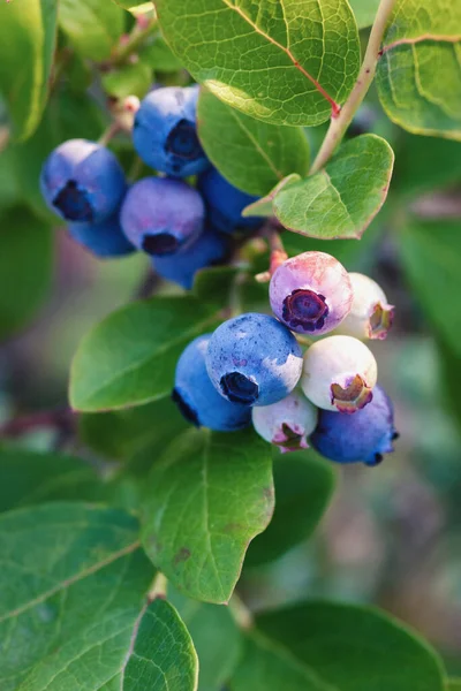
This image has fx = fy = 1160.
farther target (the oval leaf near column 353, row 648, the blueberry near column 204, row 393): The oval leaf
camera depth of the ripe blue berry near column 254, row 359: 0.17 m
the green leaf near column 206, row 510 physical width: 0.02 m
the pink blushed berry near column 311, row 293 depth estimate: 0.17 m
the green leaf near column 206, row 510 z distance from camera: 0.19 m
